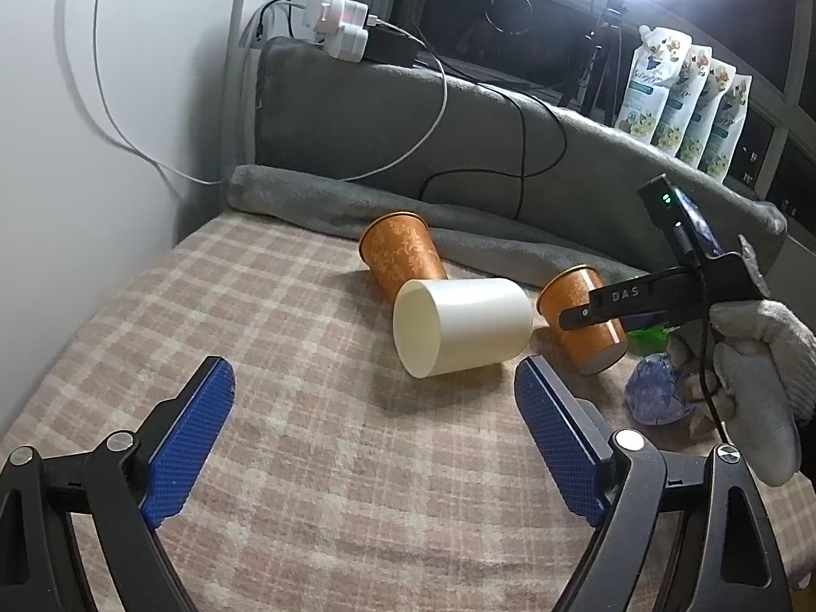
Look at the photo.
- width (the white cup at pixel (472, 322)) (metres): 0.066
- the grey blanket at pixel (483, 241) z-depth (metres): 0.434
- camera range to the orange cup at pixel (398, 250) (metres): 0.339
